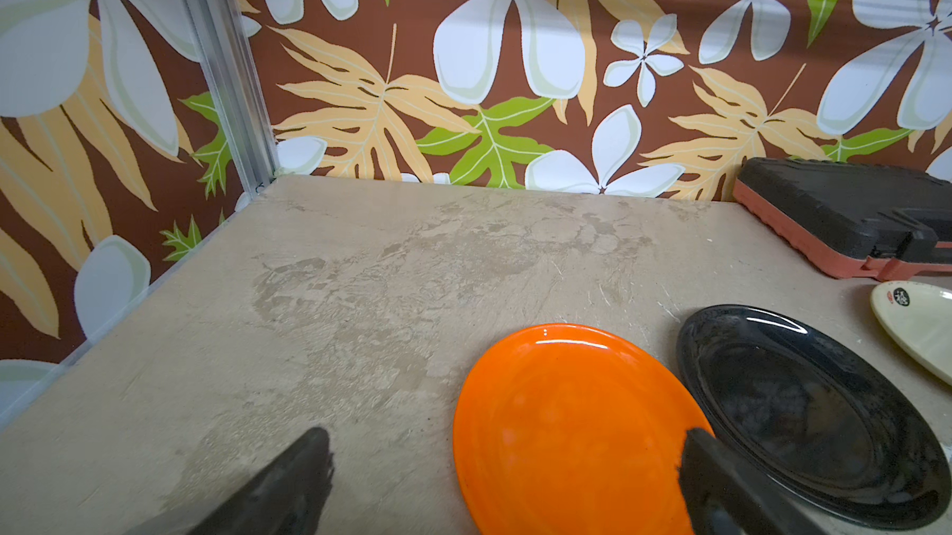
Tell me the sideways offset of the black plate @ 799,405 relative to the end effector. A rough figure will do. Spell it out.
eight inches right
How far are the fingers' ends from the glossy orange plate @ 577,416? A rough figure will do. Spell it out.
six inches
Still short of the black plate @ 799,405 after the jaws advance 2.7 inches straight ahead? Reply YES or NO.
YES
